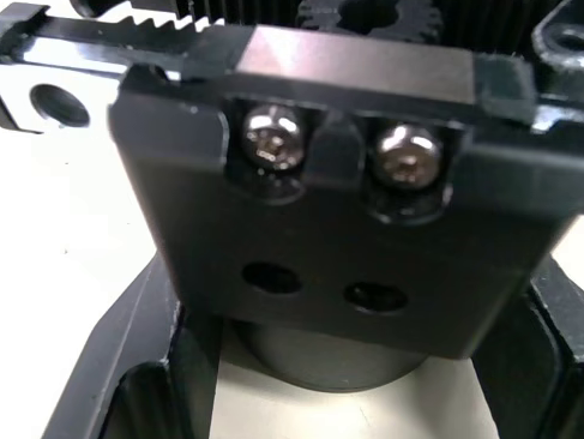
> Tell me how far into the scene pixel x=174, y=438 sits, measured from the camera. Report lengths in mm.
Somewhere near 66 mm.
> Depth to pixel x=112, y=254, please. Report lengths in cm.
Roughly 10.2 cm.
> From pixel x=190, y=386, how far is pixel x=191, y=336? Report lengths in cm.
0.7 cm or so.
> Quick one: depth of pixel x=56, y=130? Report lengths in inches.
Roughly 2.2 in from the viewpoint.
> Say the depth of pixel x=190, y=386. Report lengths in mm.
About 66 mm from the camera.
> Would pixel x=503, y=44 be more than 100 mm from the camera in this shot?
no
